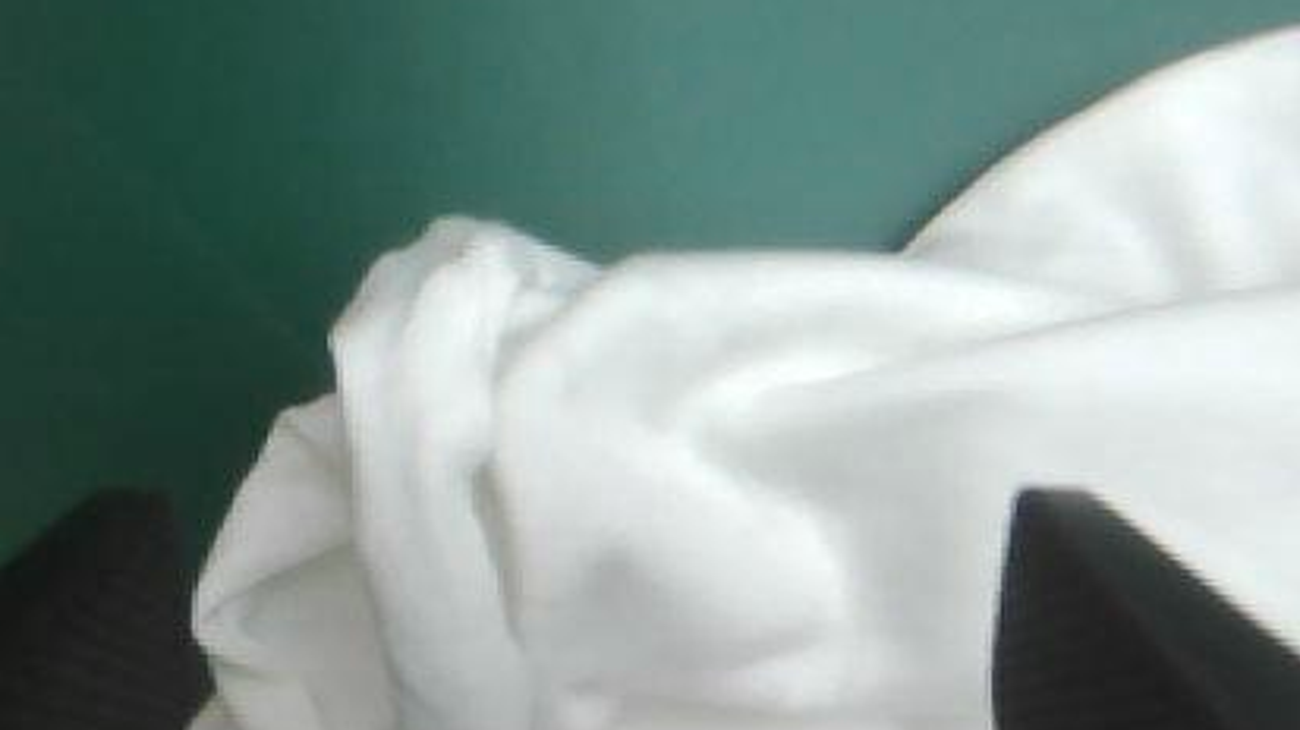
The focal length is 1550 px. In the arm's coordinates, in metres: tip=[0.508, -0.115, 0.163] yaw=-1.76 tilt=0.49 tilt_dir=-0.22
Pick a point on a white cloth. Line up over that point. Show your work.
White cloth: at (596, 612)
Spot straight below the gripper: (595, 517)
Gap right in the image ~ -0.001 m
Gap up in the image ~ -0.012 m
Image right, in the arm's axes = (cos(yaw), sin(yaw)) = (cos(-1.76), sin(-1.76)) = (-0.188, -0.982)
Image up, in the arm's axes = (-sin(yaw), cos(yaw)) = (0.982, -0.188)
Move = gap right * image right + gap up * image up = -0.001 * (-0.188, -0.982) + (-0.012) * (0.982, -0.188) = (-0.012, 0.003) m
Target = tip + move = (0.508, -0.115) + (-0.012, 0.003) = (0.496, -0.112) m
Distance to move = sqrt((-0.012)**2 + 0.003**2) = 0.012 m
Lined up before the move (within 0.02 m)? 0.012 < 0.02, so yes
